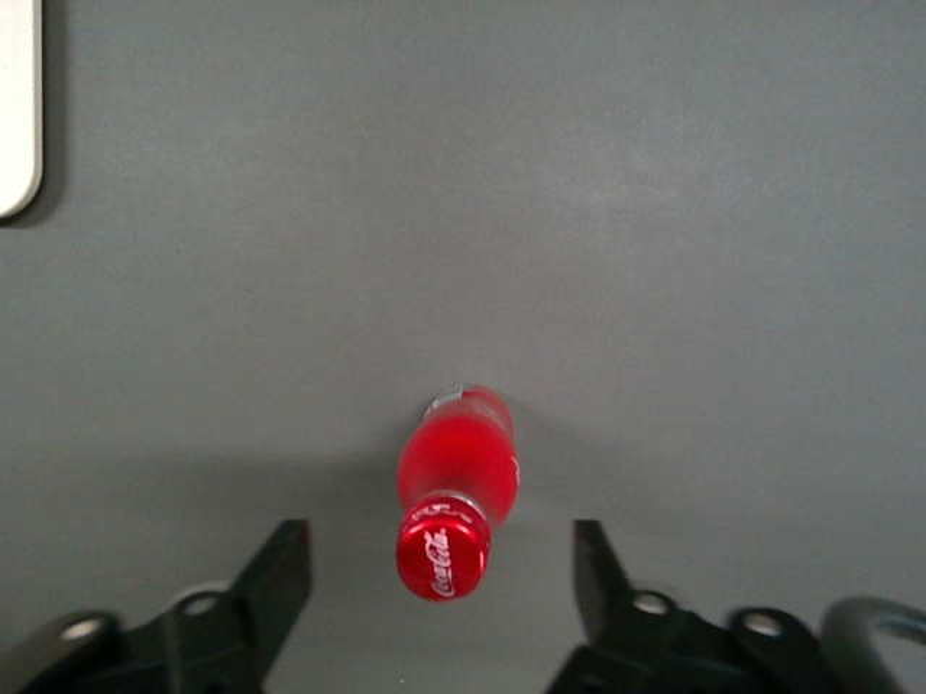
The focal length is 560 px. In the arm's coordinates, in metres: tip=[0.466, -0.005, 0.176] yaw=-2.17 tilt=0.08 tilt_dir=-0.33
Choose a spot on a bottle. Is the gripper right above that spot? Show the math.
Bottle: pixel (457, 461)
Going straight down, the gripper lands at: (440, 515)
Error right in the picture ≈ 0.003 m
Error up in the picture ≈ 0.004 m
Picture right, in the arm's axes = (cos(yaw), sin(yaw)) = (cos(-2.17), sin(-2.17)) = (-0.564, -0.826)
Picture up, in the arm's axes = (-sin(yaw), cos(yaw)) = (0.826, -0.564)
Move = error right × picture right + error up × picture up = 0.003 × (-0.564, -0.826) + 0.004 × (0.826, -0.564) = (0.002, -0.005) m
New position = tip + move = (0.466, -0.005) + (0.002, -0.005) = (0.468, -0.010) m
Distance to move = √(0.002² + (-0.005)²) = 0.005 m
Lined up (within 0.02 m)? 0.005 < 0.02, so yes
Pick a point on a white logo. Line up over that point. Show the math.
White logo: pixel (436, 542)
Going straight down, the gripper lands at: (440, 515)
Error right in the picture ≈ -0.002 m
Error up in the picture ≈ -0.008 m
Picture right, in the arm's axes = (cos(yaw), sin(yaw)) = (cos(-2.17), sin(-2.17)) = (-0.564, -0.826)
Picture up, in the arm's axes = (-sin(yaw), cos(yaw)) = (0.826, -0.564)
Move = error right × picture right + error up × picture up = -0.002 × (-0.564, -0.826) + (-0.008) × (0.826, -0.564) = (-0.005, 0.006) m
New position = tip + move = (0.466, -0.005) + (-0.005, 0.006) = (0.461, 0.001) m
Distance to move = √((-0.005)² + 0.006²) = 0.008 m
Lined up already (within 0.02 m)? 0.008 < 0.02, so yes
